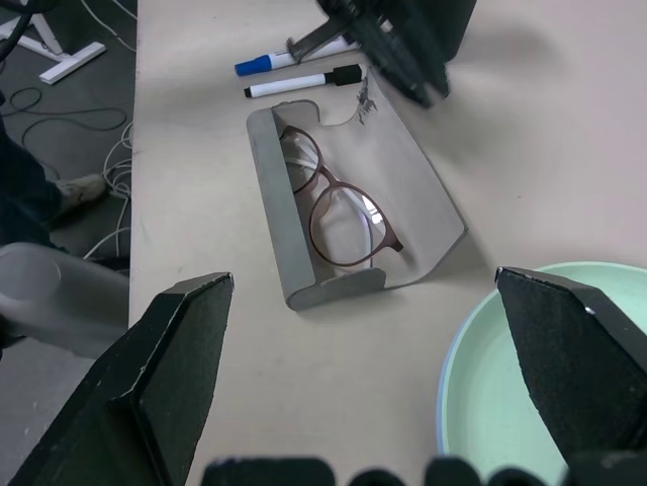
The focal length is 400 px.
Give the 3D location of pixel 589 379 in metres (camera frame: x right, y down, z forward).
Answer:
(0.048, 0.024, 0.070)

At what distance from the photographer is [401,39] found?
0.238 m

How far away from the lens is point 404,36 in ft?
0.778

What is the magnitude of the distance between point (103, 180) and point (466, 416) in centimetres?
129.5

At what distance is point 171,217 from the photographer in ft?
0.854

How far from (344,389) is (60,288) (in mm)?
328

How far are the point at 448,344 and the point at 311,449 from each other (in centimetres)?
8.9

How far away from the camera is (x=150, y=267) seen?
24.0 cm

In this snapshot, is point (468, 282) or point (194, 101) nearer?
point (468, 282)

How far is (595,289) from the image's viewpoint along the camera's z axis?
7.7cm

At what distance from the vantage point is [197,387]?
0.080 m

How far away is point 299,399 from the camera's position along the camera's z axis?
0.200 m

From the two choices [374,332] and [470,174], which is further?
[470,174]

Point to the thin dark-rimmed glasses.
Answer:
[340, 207]

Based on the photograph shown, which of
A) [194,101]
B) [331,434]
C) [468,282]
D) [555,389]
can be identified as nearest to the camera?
[555,389]

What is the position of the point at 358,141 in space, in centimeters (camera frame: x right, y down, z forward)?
(2.8, -7.4, 28.8)

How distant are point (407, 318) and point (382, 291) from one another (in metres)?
0.021

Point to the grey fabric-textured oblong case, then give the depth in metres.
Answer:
[419, 192], 0.257 metres

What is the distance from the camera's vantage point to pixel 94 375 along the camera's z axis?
0.206 ft
